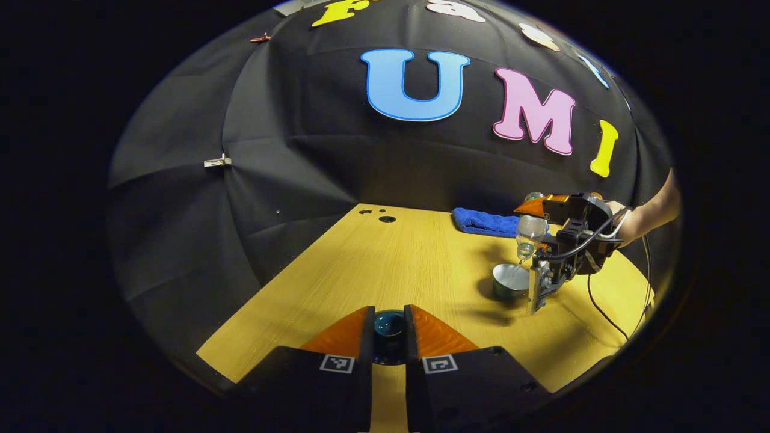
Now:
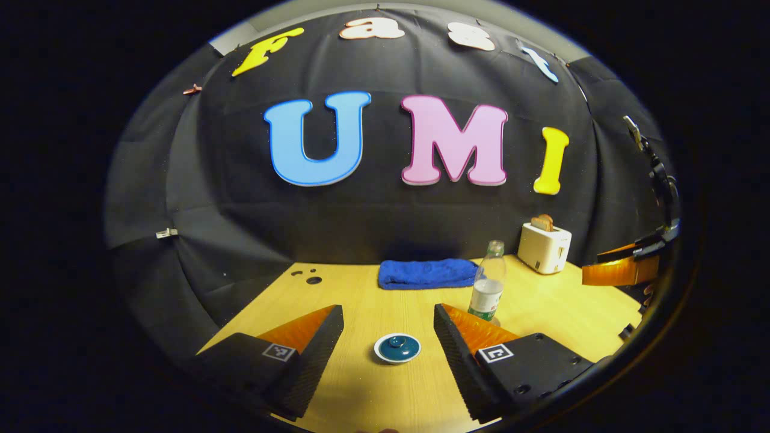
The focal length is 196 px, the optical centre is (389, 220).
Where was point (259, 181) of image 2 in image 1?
[346, 112]
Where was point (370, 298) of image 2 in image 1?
[452, 240]
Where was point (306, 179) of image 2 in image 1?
[404, 114]
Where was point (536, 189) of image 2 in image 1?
[592, 168]
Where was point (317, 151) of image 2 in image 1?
[417, 93]
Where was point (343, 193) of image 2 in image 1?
[437, 132]
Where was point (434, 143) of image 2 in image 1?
[521, 108]
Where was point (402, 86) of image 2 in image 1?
[494, 59]
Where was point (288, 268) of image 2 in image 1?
[353, 208]
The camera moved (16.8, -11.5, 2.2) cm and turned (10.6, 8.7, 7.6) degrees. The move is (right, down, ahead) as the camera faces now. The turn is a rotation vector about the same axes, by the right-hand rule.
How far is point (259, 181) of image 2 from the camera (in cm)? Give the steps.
In image 1: (346, 112)
Lens distortion: too large to triangulate
Depth by eye ~ 53.5 cm
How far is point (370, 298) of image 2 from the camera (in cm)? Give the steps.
In image 1: (452, 240)
Lens distortion: too large to triangulate
Depth by eye ~ 51.8 cm
